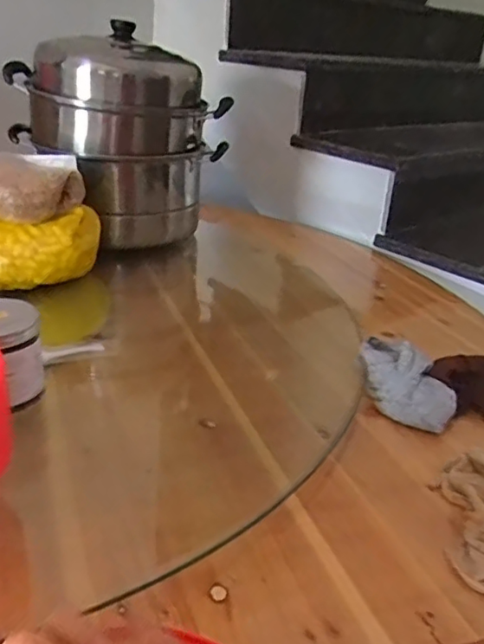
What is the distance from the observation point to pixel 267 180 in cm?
140.9

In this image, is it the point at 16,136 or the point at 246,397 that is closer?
the point at 246,397

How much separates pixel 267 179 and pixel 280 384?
0.816 m

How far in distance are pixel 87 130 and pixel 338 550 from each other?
29.46 inches

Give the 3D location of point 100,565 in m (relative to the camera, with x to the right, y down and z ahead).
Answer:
(-0.108, 0.186, 0.449)

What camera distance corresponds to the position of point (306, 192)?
132.4 cm

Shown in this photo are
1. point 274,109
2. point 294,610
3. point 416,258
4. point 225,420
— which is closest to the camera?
point 294,610

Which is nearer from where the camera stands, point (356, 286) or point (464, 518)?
point (464, 518)

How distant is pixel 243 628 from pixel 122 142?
76.4 cm

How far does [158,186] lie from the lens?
985 mm

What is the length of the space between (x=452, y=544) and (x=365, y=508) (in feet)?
0.254

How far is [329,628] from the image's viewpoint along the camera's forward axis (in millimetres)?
417

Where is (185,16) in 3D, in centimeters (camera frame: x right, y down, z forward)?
(-13.9, -75.9, 145.0)

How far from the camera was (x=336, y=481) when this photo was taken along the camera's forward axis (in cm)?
55.6

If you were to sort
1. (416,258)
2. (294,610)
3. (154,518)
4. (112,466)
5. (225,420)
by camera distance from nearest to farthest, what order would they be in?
(294,610)
(154,518)
(112,466)
(225,420)
(416,258)

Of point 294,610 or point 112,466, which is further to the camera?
point 112,466

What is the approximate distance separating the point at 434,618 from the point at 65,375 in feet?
1.477

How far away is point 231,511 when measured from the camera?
51.7cm

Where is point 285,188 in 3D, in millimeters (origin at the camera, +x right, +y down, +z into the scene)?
(102, -315, 1372)

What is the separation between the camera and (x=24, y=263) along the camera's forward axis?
799 mm

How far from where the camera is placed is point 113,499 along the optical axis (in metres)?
0.518

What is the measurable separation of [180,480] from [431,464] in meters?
0.250

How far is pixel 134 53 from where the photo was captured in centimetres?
95.1
